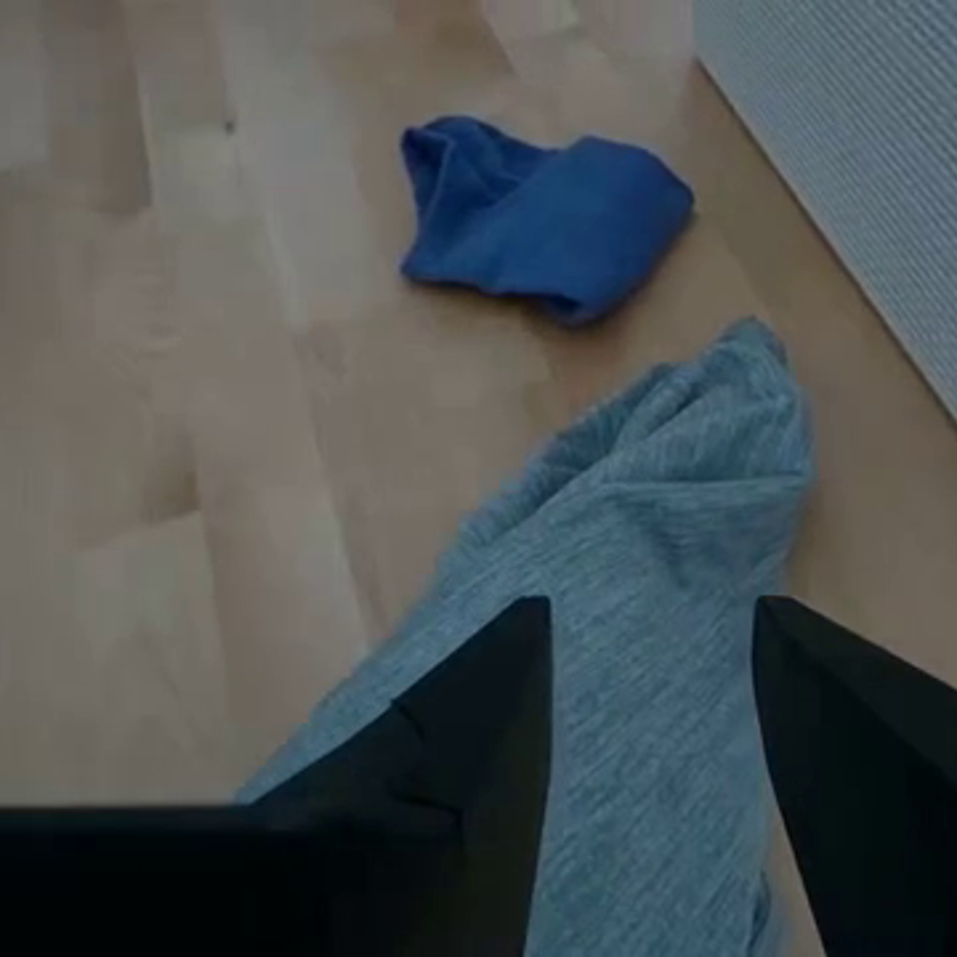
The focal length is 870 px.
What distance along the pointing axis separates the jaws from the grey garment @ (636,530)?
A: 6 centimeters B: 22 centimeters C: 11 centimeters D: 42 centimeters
C
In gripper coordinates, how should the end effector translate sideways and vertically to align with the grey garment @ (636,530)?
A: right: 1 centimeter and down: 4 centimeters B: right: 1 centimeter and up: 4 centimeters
A
